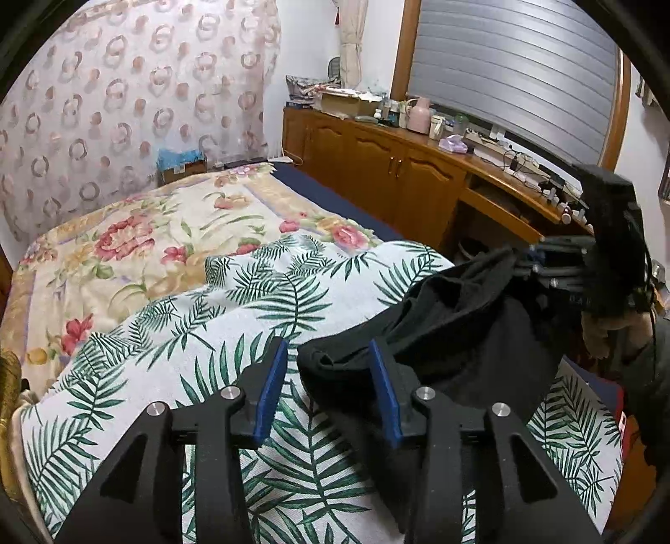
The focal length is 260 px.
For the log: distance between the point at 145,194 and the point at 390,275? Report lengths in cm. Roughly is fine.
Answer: Around 114 cm.
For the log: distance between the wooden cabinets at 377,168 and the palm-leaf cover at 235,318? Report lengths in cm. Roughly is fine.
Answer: Around 137 cm.
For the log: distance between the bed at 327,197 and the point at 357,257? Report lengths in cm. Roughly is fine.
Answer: Around 76 cm.
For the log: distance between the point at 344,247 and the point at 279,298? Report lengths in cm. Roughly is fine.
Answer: Around 51 cm.
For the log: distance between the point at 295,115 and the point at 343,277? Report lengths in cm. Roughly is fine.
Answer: Around 189 cm.
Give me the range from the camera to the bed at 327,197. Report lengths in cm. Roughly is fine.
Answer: Depth: 99 cm.
